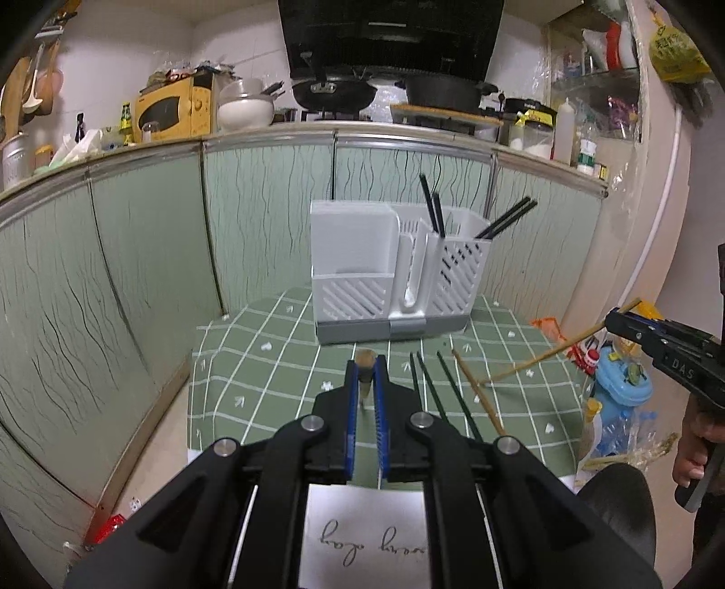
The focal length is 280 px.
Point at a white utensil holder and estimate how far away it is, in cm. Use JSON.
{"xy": [386, 277], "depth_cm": 34.9}
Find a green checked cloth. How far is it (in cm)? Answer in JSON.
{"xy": [260, 369], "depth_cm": 34.0}
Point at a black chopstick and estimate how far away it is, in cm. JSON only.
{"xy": [424, 182], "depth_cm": 29.0}
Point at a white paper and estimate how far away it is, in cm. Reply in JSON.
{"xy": [366, 538], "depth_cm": 17.6}
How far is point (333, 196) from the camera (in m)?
0.763
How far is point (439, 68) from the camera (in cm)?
86.9
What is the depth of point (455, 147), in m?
0.648
